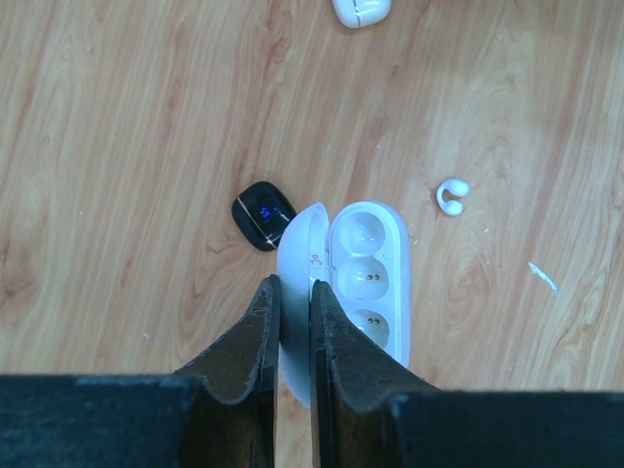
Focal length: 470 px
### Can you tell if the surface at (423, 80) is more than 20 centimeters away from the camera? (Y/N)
Y

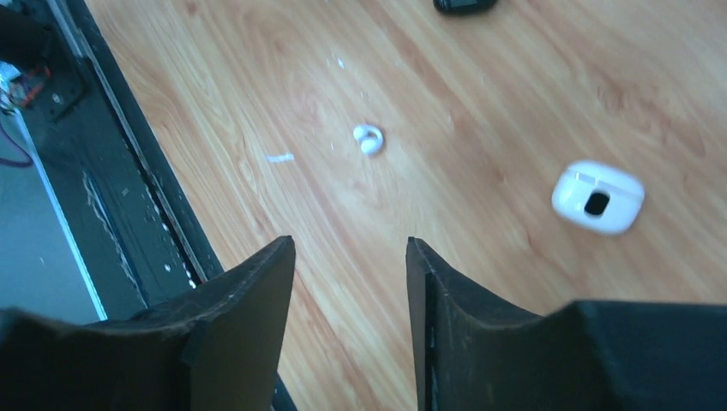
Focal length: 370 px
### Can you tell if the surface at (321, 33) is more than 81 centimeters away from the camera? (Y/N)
N

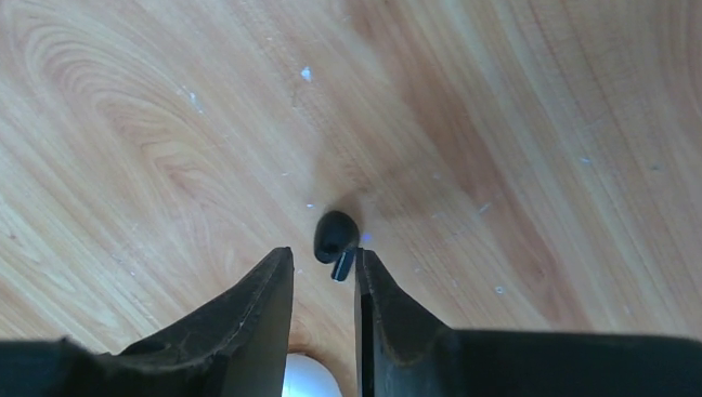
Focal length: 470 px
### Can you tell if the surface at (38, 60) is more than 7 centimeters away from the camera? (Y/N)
Y

